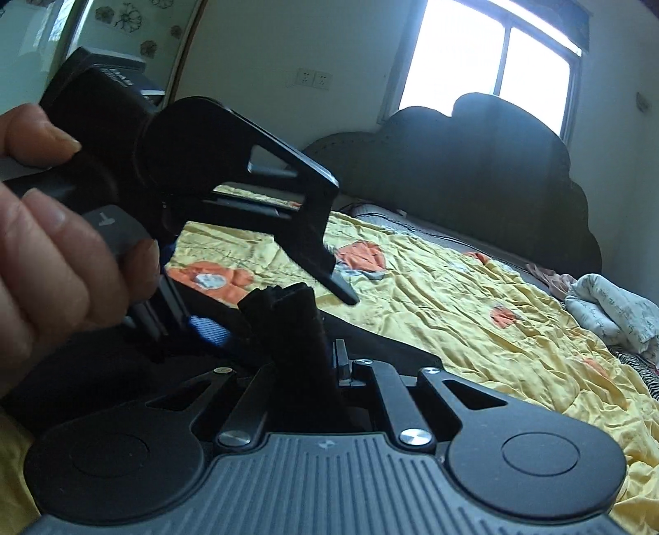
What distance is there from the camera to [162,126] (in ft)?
0.343

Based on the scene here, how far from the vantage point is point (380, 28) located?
1.209 metres

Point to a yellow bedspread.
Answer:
[453,305]

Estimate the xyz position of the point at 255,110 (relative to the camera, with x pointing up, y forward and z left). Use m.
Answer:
(0.852, 1.387, 0.368)

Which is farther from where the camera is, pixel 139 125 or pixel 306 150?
pixel 306 150

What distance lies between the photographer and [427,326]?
0.353 meters

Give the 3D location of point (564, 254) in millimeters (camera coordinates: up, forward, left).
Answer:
(132, 1467, -1447)

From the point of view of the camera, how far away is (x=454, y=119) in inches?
51.19

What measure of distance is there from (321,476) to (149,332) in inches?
5.08

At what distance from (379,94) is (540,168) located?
97.2 cm

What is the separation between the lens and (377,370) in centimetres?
9.2

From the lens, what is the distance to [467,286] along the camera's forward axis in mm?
539

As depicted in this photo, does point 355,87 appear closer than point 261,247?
No

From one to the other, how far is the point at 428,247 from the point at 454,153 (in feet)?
2.924

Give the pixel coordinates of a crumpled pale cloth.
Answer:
[614,309]

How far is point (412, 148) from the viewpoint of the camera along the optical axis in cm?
137.0

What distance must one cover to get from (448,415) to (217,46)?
186.5 cm

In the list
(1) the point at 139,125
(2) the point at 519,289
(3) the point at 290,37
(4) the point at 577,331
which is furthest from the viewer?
(3) the point at 290,37

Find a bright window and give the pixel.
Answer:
(486, 62)

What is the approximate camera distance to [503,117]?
126.3 cm
